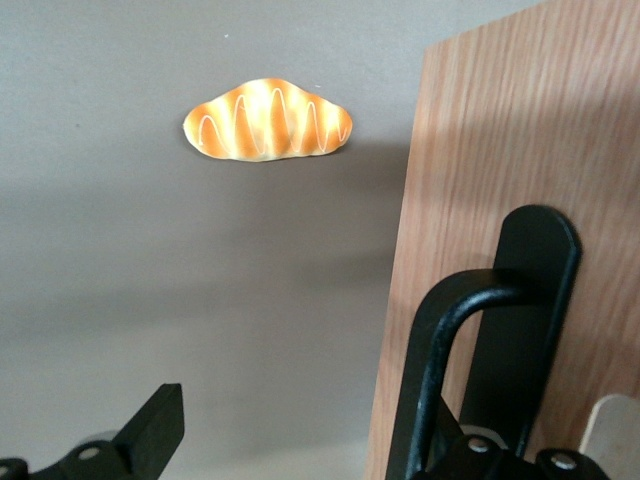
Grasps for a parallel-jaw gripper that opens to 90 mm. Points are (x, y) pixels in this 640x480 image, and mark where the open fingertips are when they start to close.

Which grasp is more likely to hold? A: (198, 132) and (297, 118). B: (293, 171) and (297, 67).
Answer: B

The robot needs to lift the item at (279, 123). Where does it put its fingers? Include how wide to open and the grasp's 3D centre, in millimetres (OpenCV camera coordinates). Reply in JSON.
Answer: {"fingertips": [[265, 66], [274, 171]], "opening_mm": 83, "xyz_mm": [-44, -104, 322]}

